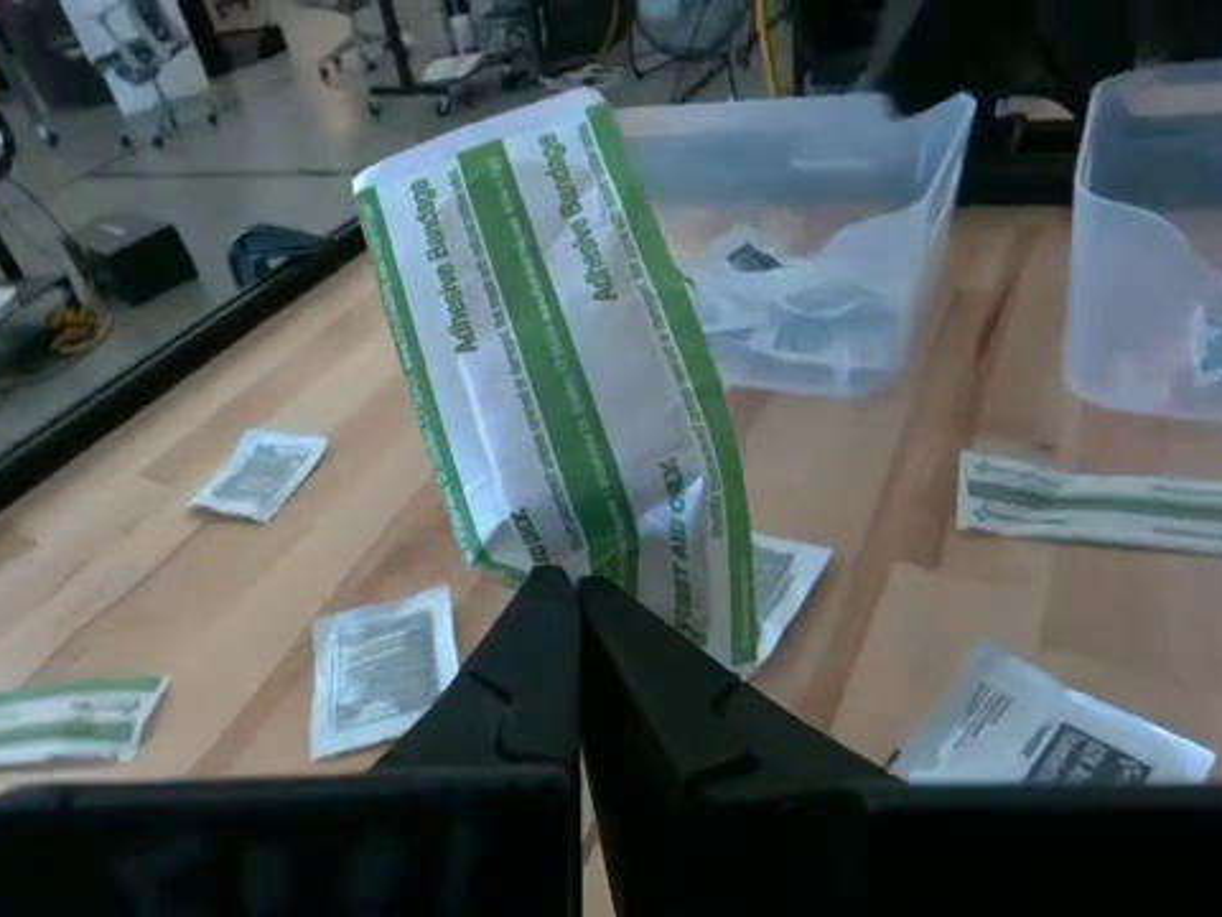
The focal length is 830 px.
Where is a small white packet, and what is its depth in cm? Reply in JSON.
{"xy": [385, 645], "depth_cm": 28.6}
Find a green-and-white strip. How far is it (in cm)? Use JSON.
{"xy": [1024, 500], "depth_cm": 27.5}
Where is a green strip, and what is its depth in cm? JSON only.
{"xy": [571, 421], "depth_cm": 11.1}
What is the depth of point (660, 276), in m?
0.114
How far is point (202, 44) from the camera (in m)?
5.283
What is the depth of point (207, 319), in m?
0.521
